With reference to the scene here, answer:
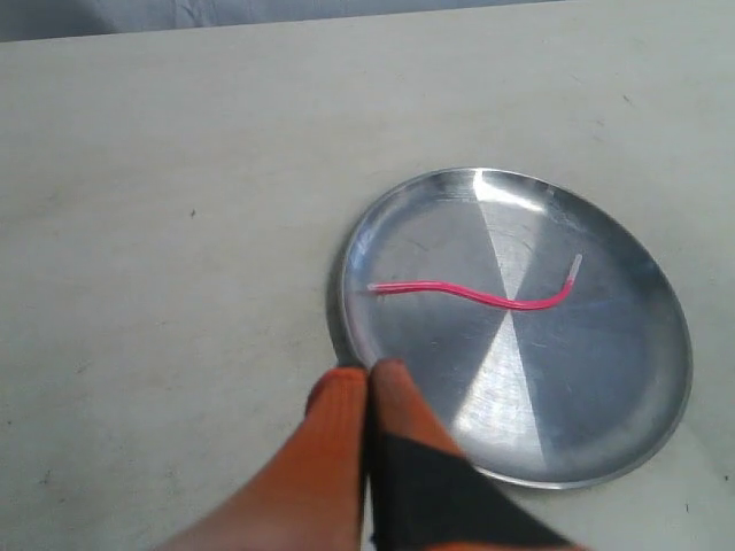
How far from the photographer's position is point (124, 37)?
55.4cm

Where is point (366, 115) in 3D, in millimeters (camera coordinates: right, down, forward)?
(1, -127, 533)

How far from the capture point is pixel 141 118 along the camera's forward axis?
0.491m

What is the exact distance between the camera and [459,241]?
0.456 metres

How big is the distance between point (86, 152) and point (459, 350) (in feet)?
1.098

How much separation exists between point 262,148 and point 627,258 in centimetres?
31.6

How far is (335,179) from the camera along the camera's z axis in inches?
18.88

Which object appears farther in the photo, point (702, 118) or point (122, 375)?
point (702, 118)

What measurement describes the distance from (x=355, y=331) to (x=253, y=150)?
0.641 feet

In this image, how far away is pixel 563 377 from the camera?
0.396 meters

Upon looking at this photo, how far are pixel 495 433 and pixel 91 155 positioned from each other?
1.226 ft

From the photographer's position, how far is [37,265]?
1.299 feet

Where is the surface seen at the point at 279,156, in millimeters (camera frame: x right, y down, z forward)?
(-75, -80, 487)

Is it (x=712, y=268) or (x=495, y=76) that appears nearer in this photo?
(x=712, y=268)

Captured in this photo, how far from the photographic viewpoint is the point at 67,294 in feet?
1.267

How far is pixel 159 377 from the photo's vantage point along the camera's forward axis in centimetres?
36.1

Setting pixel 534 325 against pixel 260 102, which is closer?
pixel 534 325
